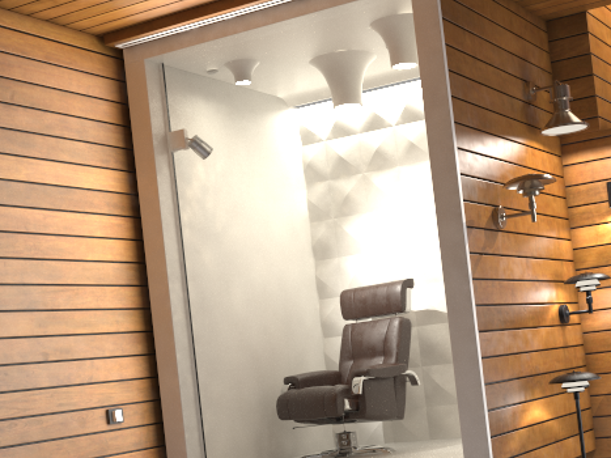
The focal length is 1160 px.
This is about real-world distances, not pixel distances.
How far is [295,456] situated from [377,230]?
163cm

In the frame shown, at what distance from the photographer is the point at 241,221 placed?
749 centimetres

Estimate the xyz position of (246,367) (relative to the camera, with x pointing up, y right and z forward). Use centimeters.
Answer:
(-87, -37, 728)

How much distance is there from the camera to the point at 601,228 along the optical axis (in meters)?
7.19

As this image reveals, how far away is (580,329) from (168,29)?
10.1 feet

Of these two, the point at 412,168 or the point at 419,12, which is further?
the point at 412,168

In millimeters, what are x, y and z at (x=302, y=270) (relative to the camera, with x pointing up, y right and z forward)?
(-287, -15, 8042)

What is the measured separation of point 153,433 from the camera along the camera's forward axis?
6.69 meters

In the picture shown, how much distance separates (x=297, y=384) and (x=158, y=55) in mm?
2148

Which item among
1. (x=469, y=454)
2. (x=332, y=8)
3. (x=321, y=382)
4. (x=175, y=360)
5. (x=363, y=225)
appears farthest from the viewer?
(x=363, y=225)

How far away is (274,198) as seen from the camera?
25.8ft

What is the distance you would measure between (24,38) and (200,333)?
1.91m

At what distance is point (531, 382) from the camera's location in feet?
20.7

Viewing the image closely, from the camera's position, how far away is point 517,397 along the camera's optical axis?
6.10m

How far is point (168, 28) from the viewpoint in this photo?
6.64 meters

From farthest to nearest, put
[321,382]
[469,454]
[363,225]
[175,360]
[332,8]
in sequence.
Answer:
1. [363,225]
2. [321,382]
3. [175,360]
4. [332,8]
5. [469,454]

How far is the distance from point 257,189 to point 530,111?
6.18ft

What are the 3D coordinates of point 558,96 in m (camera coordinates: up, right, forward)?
(0.78, 1.48, 6.80)

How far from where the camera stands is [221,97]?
753 centimetres

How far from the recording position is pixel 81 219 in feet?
21.3

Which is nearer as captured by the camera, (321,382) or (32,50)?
(32,50)

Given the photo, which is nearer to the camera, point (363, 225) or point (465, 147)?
point (465, 147)

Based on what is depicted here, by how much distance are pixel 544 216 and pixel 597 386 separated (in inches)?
45.8
